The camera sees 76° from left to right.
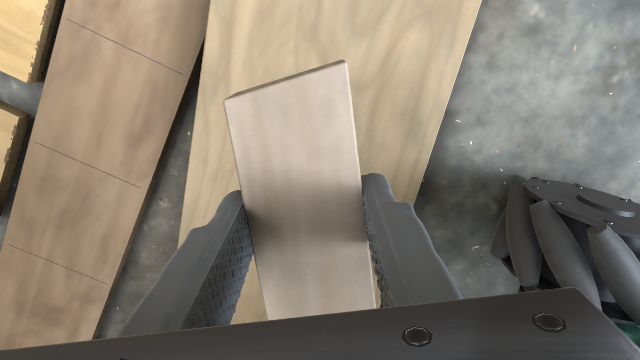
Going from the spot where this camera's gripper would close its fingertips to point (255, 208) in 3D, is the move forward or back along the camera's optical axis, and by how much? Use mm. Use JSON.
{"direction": "back", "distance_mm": 19}

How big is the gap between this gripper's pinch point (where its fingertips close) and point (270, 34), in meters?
0.15

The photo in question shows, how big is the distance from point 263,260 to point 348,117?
70 millimetres

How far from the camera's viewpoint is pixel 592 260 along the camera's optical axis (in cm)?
26.5

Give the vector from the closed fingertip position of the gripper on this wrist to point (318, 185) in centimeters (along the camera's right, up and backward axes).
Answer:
(0.5, 1.0, 2.3)

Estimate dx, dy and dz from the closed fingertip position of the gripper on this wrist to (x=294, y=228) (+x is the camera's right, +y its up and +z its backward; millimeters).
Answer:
(-5, -8, 17)

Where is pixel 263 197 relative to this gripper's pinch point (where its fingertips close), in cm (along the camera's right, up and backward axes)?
(-1.7, 0.5, 2.1)

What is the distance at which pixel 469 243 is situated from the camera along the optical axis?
1.179ft

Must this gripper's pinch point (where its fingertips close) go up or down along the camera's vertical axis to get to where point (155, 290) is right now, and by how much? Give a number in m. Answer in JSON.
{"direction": "down", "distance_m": 0.018}

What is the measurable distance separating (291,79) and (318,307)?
99mm

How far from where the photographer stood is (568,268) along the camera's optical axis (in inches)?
9.86

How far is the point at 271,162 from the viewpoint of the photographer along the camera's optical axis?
160 millimetres

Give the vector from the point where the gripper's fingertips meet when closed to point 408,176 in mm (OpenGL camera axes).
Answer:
(72, 15, -122)

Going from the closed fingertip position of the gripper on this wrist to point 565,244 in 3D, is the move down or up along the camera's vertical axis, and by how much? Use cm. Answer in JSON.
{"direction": "down", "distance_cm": 2.8}

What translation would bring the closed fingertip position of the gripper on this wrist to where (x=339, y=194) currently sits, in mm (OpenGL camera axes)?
(13, 6, 21)

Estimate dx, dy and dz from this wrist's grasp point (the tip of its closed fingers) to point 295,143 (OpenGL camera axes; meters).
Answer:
(-0.004, 0.026, 0.028)

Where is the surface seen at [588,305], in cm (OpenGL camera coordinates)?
(4.4, -2.1, -6.7)

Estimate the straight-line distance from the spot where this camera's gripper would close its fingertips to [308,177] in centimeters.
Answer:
2.7

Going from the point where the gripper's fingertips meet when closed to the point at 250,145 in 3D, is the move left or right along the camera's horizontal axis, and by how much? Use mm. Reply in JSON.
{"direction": "left", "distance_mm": 21}

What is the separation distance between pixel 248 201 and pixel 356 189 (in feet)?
0.14
